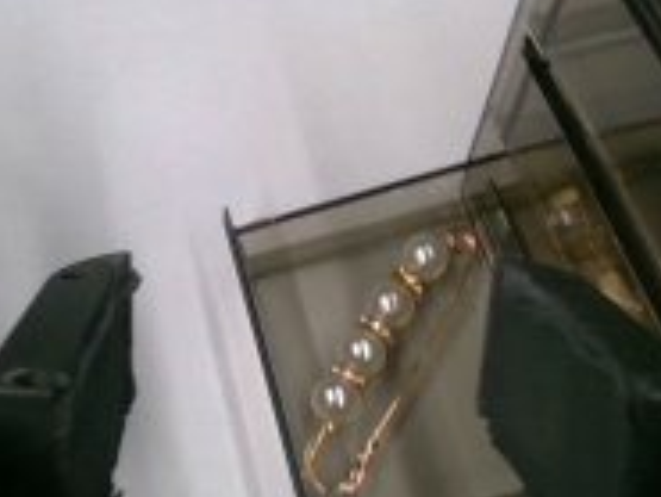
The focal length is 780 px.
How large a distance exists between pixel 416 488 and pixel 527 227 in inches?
2.66

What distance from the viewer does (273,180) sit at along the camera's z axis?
22.6 cm

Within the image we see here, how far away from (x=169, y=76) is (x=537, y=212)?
4.80 inches

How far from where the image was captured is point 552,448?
0.088m

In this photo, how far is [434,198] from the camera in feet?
0.686

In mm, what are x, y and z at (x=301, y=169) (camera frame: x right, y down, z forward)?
(-9, -23, 227)

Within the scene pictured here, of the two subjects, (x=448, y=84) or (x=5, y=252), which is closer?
(x=5, y=252)

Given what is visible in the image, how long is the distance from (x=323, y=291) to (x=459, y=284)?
0.036 meters

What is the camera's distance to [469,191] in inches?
8.12

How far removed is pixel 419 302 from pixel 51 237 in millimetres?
105

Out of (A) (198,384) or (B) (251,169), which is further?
(B) (251,169)

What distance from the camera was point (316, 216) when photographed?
0.672 ft

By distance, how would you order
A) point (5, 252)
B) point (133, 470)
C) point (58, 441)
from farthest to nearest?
point (5, 252) → point (133, 470) → point (58, 441)

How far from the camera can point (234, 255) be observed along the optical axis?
0.642 ft

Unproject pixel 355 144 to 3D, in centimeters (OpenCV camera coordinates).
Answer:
(0.7, -3.0, 23.1)

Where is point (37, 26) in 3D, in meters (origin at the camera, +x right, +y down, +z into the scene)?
(-0.097, -0.074, 0.249)

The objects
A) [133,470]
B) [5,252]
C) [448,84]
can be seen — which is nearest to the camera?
[133,470]

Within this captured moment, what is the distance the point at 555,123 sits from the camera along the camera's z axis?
0.163 m

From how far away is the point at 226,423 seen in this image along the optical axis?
19.6 centimetres

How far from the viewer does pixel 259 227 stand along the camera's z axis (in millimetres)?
203

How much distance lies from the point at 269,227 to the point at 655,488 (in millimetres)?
140

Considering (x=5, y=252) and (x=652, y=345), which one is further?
(x=5, y=252)

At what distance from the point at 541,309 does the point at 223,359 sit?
12.6cm
